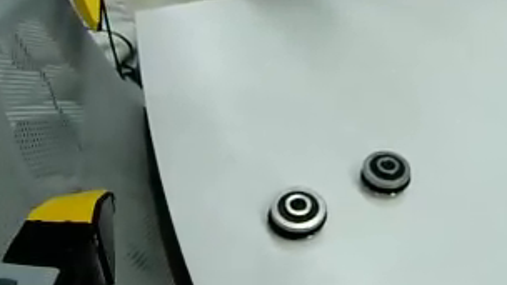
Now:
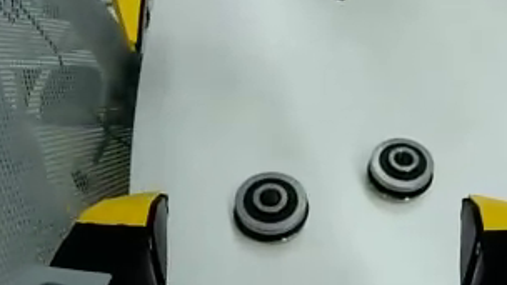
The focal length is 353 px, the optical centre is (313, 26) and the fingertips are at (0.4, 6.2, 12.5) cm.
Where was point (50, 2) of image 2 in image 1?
[69, 59]
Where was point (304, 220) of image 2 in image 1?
[324, 220]
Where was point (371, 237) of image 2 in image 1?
[373, 225]
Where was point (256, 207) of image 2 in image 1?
[288, 212]
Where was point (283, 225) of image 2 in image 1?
[309, 224]
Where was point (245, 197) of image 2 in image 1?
[279, 205]
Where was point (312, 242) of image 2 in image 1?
[331, 234]
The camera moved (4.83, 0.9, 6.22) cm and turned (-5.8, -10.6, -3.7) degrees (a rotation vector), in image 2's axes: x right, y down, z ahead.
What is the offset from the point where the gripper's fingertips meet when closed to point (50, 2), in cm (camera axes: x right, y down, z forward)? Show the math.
Same point in image 1: (69, 59)
Lens distortion: too large to triangulate
Depth by eye ~ 22.6 cm
Right of the camera ~ -21.1 cm
Down from the camera ~ -2.0 cm
Offset = (right, down, depth) - fingertips = (-21.1, -2.0, 22.6) - (0.4, 6.2, 12.5) = (-21.5, -8.2, 10.1) cm
Between the fingers? no
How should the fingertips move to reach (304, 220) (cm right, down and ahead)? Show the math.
Same point in image 1: (324, 220)
Lens distortion: large, but it has little effect on this depth
Without the rotation = (324, 220) rotated by (5.8, 10.6, 3.7) degrees = (377, 181)
Parallax in x = 377 - 304 = 73 px
Pixels from centre = 377 - 313 = 64 px
Depth = (focal length * move right - pixels from centre * move ahead) / parallax = (353 * 4.83 - 64 * 6.22) / 73 = (1704.99 - 398.08) / 73 = 1306.91 / 73 = 17.9 cm
Right of the camera ~ -0.5 cm
Down from the camera ~ 11.1 cm
Offset = (right, down, depth) - fingertips = (-0.5, 11.1, 17.9) - (0.4, 6.2, 12.5) = (-0.9, 4.9, 5.4) cm
Between the fingers? no
